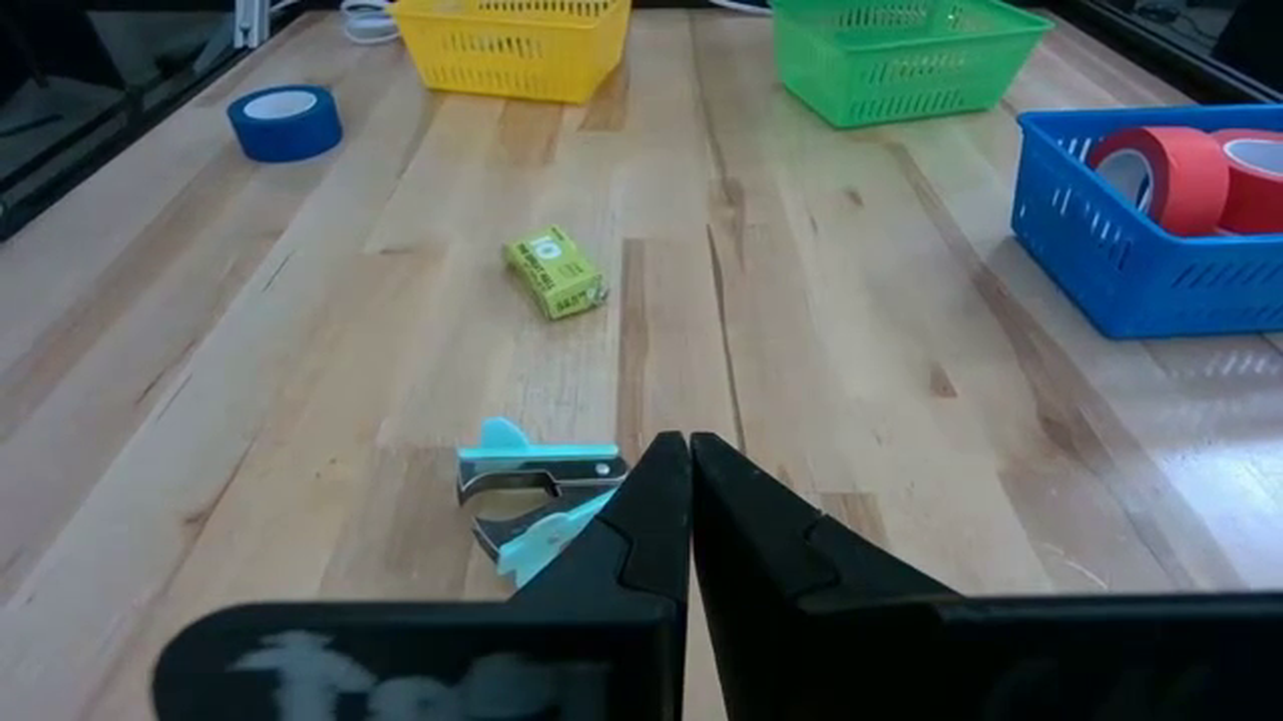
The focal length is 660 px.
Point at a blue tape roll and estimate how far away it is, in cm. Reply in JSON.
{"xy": [287, 127], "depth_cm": 38.9}
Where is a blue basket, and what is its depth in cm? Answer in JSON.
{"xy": [1155, 283], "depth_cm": 24.3}
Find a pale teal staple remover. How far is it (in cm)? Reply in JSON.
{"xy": [576, 471], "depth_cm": 20.7}
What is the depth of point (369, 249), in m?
0.327
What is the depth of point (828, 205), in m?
0.357
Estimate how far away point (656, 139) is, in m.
0.417
